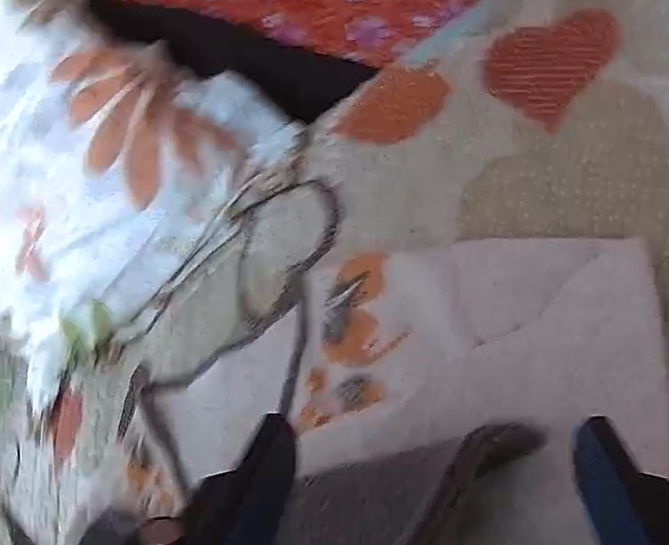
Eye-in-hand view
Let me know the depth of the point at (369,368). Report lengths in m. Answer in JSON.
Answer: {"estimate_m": 0.255}
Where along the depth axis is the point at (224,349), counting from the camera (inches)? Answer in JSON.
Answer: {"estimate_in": 14.2}
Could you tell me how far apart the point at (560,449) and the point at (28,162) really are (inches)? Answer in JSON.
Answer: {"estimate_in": 17.5}
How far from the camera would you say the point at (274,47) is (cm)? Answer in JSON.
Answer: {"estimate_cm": 43.0}
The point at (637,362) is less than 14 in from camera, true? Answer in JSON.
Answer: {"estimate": true}
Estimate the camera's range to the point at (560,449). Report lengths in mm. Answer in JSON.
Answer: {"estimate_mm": 169}
